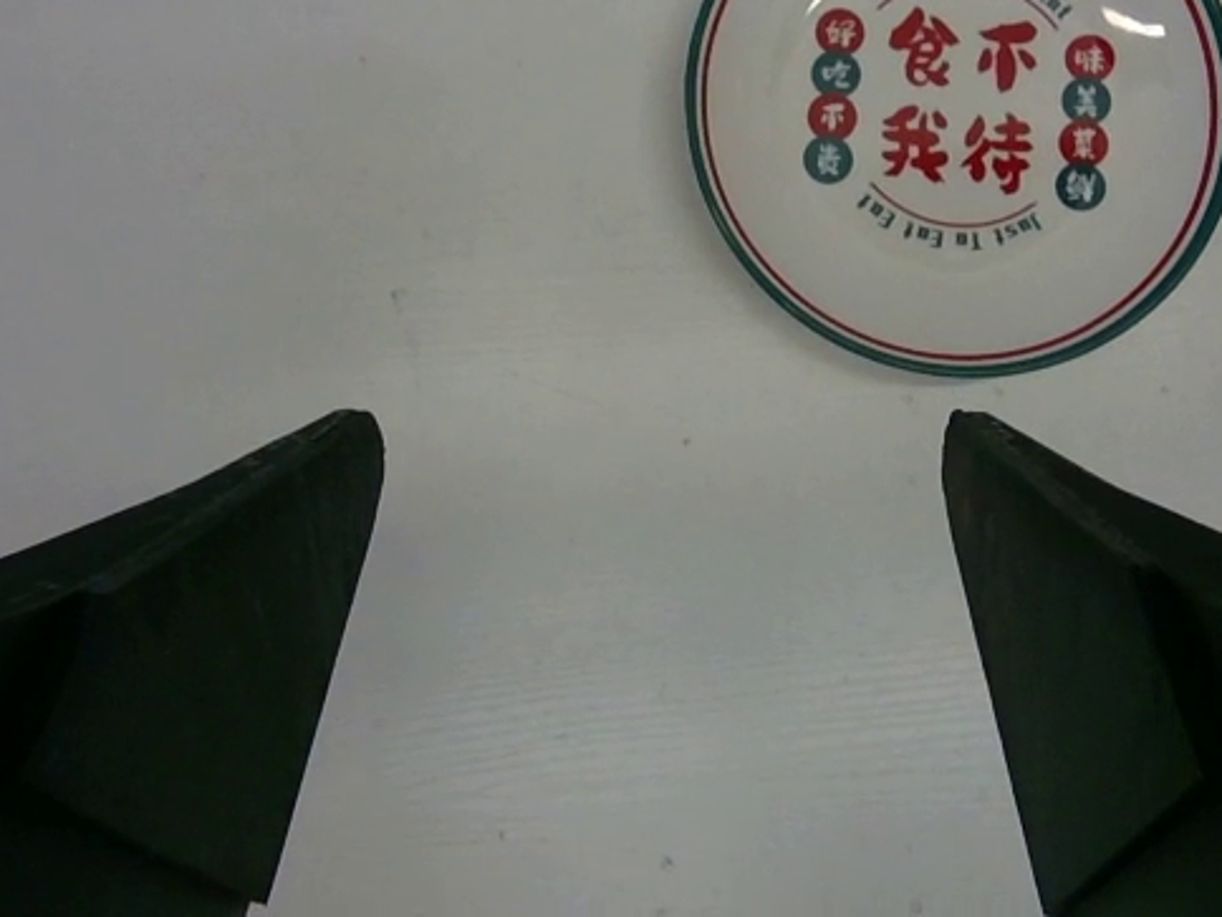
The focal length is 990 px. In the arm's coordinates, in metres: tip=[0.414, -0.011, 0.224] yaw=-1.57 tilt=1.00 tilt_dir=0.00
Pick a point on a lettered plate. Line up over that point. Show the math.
Lettered plate: pixel (960, 84)
Going straight down, the gripper lands at: (686, 438)
Offset right in the picture ≈ 0.103 m
Offset up in the picture ≈ 0.131 m
Picture right, in the arm's axes = (cos(yaw), sin(yaw)) = (cos(-1.57), sin(-1.57)) = (0.001, -1.000)
Picture up, in the arm's axes = (-sin(yaw), cos(yaw)) = (1.000, 0.001)
Move = offset right * picture right + offset up * picture up = 0.103 * (0.001, -1.000) + 0.131 * (1.000, 0.001) = (0.131, -0.103) m
Goal = tip + move = (0.414, -0.011) + (0.131, -0.103) = (0.545, -0.114) m
Length of the move = sqrt(0.131^2 + (-0.103)^2) = 0.167 m
Lined up to begin with (within 0.02 m)? 0.167 >= 0.02, so no
